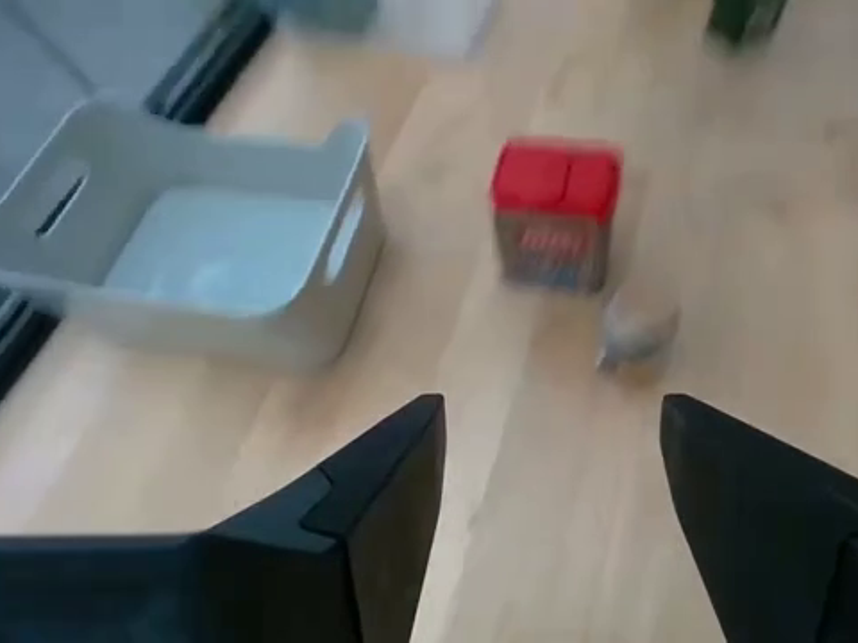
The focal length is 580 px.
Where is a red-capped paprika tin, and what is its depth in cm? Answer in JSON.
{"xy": [556, 181], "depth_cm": 29.6}
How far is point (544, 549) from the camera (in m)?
0.286
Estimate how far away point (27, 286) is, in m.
0.289
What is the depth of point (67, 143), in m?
0.346
